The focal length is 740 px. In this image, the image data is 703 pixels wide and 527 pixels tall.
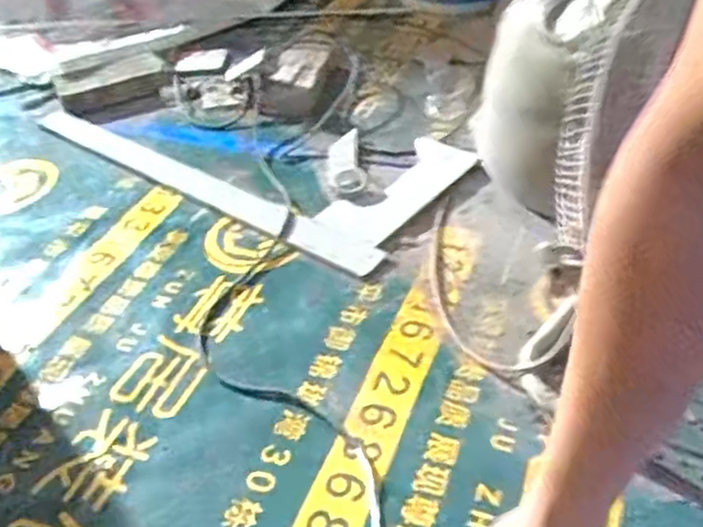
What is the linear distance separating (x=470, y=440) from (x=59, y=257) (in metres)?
0.65

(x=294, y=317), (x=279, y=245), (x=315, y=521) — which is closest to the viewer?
(x=315, y=521)

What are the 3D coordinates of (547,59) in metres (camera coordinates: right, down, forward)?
(0.260, -0.271, 0.977)

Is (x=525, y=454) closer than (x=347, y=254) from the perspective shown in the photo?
Yes

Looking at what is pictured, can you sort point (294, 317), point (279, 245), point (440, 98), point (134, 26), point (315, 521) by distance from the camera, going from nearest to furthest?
point (315, 521) → point (294, 317) → point (279, 245) → point (440, 98) → point (134, 26)

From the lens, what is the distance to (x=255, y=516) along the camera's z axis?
29.32 inches

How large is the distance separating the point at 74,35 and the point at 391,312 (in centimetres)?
102.0

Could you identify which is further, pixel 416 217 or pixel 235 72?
pixel 235 72

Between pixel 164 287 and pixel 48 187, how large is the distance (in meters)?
0.37

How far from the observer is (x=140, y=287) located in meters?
1.02

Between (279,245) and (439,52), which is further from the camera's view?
(439,52)

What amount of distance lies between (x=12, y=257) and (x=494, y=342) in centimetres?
71.1

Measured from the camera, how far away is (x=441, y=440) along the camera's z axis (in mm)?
795

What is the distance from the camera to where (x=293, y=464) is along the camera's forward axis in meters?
0.79

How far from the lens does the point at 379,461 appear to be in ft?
2.57

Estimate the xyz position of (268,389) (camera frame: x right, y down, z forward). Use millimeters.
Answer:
(-99, 150, 876)

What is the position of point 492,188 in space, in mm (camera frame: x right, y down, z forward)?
(215, -116, 1126)

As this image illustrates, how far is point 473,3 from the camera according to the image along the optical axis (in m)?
1.66

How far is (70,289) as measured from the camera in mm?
1015

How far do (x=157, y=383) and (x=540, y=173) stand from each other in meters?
0.57

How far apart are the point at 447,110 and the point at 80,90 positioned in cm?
69.3

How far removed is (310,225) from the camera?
3.572 ft

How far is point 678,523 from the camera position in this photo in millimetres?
694
